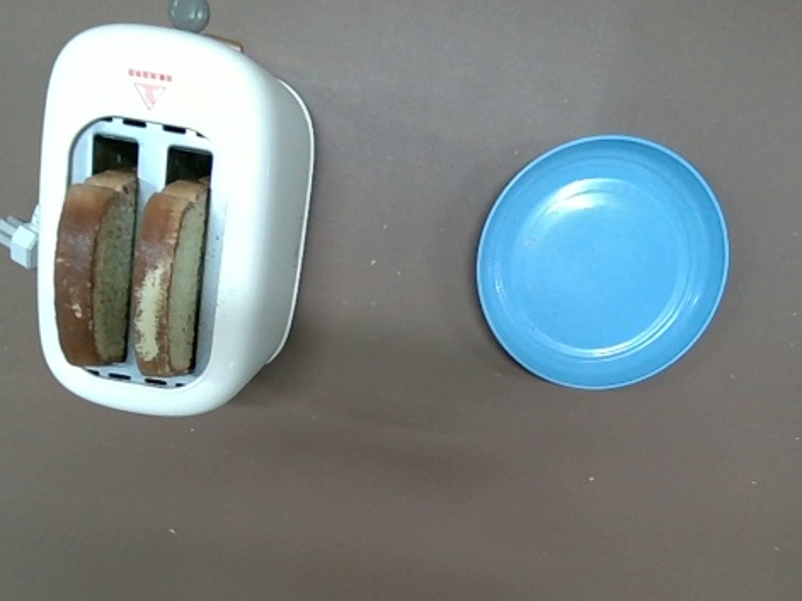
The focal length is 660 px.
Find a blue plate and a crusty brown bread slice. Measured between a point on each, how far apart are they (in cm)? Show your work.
Blue plate: at (601, 264), depth ≈ 53.2 cm
Crusty brown bread slice: at (96, 234), depth ≈ 32.8 cm
Gap across the image ≈ 31.3 cm
Depth gap = 53.2 - 32.8 = 20.4 cm
Straight-line distance = √(gap across the image² + depth gap²) = √(31.3² + 20.4²) = 37.4 cm
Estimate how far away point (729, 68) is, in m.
0.50
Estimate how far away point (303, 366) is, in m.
0.56
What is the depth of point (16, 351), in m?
0.56
